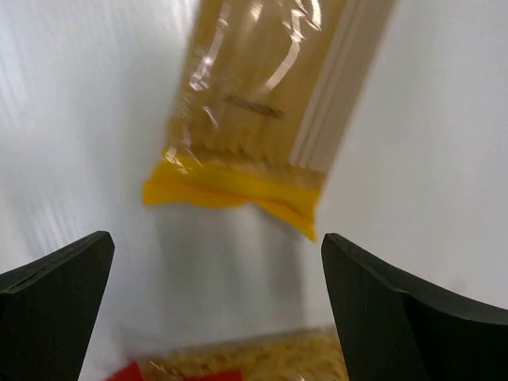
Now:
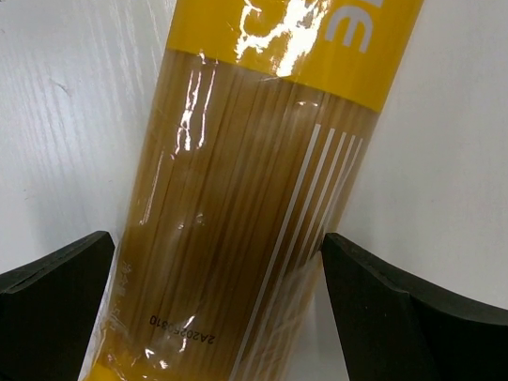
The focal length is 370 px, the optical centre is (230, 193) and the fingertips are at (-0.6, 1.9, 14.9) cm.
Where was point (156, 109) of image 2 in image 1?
out of view
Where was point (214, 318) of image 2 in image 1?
[283, 93]
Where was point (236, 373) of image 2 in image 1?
[297, 153]
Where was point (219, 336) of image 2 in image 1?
[285, 111]
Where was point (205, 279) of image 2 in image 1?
[278, 52]
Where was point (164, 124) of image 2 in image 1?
out of view
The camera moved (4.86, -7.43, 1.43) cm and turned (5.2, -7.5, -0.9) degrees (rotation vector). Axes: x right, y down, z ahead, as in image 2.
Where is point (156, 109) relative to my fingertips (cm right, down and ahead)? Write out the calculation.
Same point in image 1: out of view, so can't triangulate
Depth ≈ 13.5 cm
Right of the camera = (x − centre x) × depth ÷ focal length = (156 − 230) × 13.5 ÷ 370 = -2.7 cm
Down from the camera = (y − centre y) × depth ÷ focal length = (109 − 193) × 13.5 ÷ 370 = -3.1 cm
From the fingertips = (right, down, depth) − fingertips = (-2.7, -3.1, 13.5) − (-0.6, 1.9, 14.9) = (-2.1, -5.0, -1.4) cm
Between the fingers? no
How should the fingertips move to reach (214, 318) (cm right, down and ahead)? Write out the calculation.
Same point in image 1: (283, 93)
Lens distortion: small
Corrected for the turn = (283, 93) rotated by (-5.2, 7.5, 0.9) degrees = (333, 127)
Parallax in y = 127 − 318 = -191 px
Pixels from centre = 127 − 193 = -66 px
Depth = (focal length × move down − pixels from centre × move ahead) ÷ parallax = (370 × (-7.43) − (-66) × 1.43) ÷ (-191) = (-2749.1 − (-94.38)) ÷ (-191) = -2654.72 ÷ (-191) = 13.9 cm
Right of the camera = (x − centre x) × depth ÷ focal length = (214 − 230) × 13.9 ÷ 370 = -0.6 cm
Down from the camera = (y − centre y) × depth ÷ focal length = (318 − 193) × 13.9 ÷ 370 = 4.7 cm
From the fingertips = (right, down, depth) − fingertips = (-0.6, 4.7, 13.9) − (-0.6, 1.9, 14.9) = (0.0, 2.8, -1.0) cm
Between the fingers? maybe
